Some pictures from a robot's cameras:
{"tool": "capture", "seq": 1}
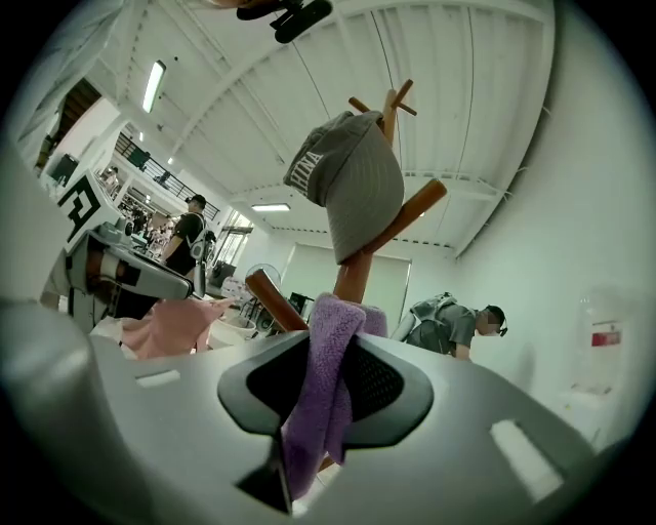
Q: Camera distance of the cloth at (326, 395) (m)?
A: 0.08
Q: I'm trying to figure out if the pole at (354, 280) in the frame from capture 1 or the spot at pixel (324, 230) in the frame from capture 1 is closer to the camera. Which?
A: pole at (354, 280) in the frame from capture 1
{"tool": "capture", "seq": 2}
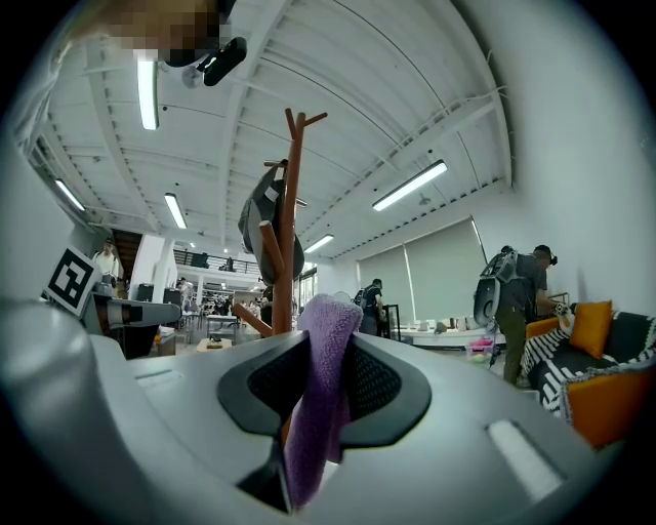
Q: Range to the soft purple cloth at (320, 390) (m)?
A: 0.07
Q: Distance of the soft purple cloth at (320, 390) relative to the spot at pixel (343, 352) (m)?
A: 0.03
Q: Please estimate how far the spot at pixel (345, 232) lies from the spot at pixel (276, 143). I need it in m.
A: 2.65
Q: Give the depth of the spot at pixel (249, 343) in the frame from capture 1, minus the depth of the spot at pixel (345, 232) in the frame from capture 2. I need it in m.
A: -3.80
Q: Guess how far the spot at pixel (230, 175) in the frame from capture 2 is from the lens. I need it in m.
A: 1.94
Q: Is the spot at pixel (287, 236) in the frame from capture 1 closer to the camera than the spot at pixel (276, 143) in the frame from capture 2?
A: no
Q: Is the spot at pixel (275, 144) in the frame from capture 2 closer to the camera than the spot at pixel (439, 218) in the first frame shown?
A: yes
